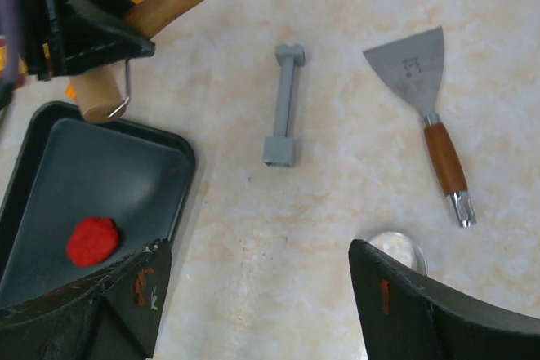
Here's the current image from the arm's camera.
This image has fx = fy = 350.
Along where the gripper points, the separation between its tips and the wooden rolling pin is twenty-three centimetres.
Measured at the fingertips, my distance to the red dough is thirty-six centimetres.
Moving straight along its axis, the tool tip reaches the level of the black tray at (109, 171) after twenty-four centimetres.
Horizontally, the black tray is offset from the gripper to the left.
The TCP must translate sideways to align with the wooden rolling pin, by ten centimetres to the left.
